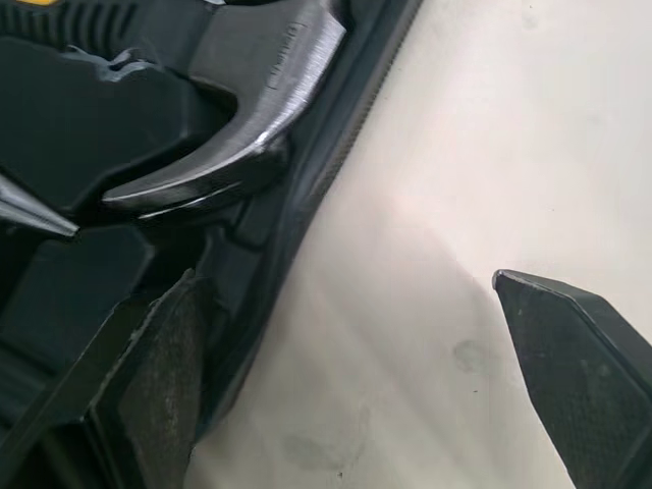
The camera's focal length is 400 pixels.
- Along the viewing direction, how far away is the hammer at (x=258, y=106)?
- 10.6 cm.
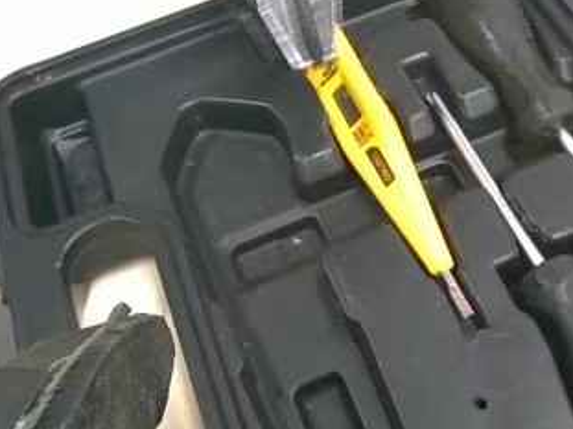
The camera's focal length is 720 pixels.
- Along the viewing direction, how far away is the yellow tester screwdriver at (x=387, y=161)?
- 20.9 cm.
